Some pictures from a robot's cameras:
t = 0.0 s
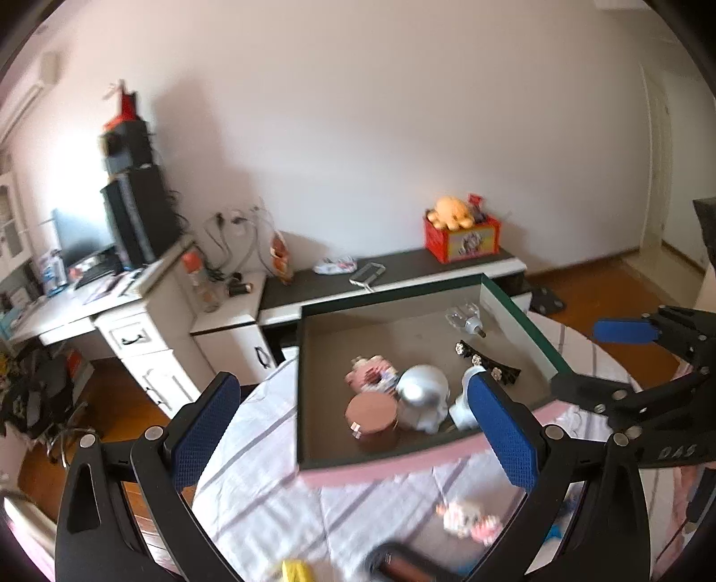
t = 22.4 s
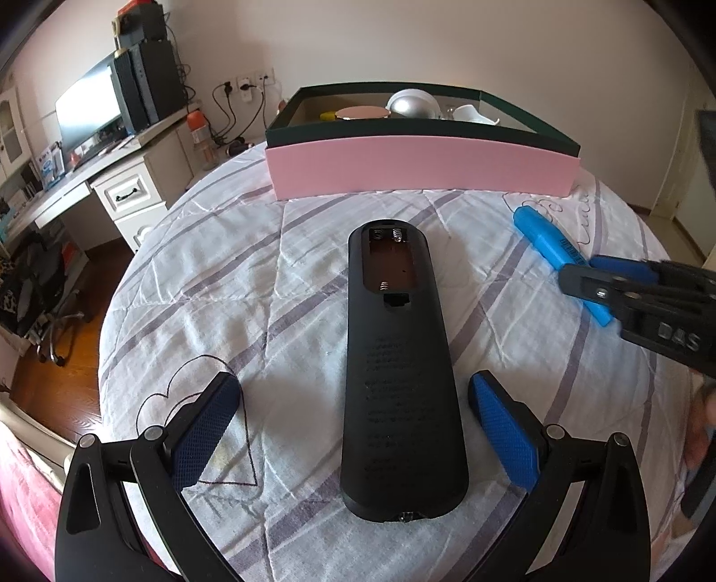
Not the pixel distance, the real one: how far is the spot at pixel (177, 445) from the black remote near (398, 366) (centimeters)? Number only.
8.0

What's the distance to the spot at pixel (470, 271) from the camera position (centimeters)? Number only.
14.4

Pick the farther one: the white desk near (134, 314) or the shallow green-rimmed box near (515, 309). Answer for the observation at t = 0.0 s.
white desk

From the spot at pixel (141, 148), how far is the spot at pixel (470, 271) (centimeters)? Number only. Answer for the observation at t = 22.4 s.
99.2

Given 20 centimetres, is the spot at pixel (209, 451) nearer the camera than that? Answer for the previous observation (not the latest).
yes

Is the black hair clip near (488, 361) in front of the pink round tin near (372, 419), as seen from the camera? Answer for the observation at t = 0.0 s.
no

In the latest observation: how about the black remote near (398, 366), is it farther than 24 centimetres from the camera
no

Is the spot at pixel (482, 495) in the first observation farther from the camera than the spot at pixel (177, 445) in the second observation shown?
yes

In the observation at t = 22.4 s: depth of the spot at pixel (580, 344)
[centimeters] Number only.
10.8

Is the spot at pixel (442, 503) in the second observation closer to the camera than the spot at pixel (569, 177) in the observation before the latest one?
yes

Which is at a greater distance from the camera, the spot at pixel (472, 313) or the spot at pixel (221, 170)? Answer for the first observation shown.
spot at pixel (221, 170)

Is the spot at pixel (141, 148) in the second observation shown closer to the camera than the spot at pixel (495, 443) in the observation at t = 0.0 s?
no

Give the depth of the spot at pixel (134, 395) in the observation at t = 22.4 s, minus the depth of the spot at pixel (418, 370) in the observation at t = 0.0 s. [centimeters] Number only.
-13.5

